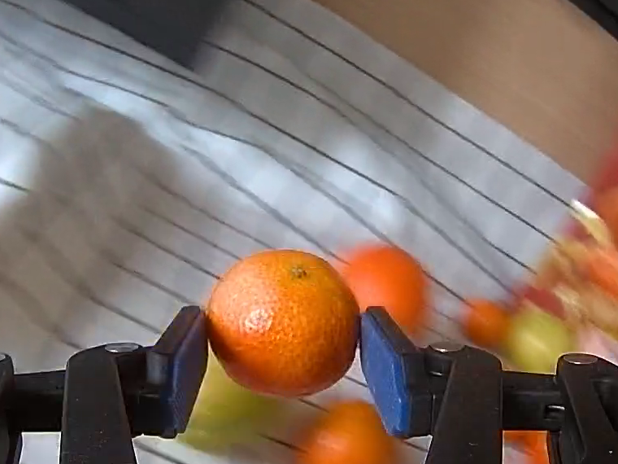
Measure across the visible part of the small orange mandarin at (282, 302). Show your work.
True size: about 3.6 cm
Edge pixels: (282, 249), (282, 398)
Apparent size = 398 - 249 = 149 px
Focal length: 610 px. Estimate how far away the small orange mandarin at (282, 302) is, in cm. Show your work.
Distance from the camera = focal length * true size / apparent size = 610 * 3.6 / 149 = 14.7 cm
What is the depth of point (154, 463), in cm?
23.1
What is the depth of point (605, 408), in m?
0.08
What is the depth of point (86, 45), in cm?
49.2
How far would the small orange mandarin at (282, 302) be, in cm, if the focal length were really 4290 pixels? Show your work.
Distance from the camera = focal length * true size / apparent size = 4290 * 3.6 / 149 = 103.7 cm
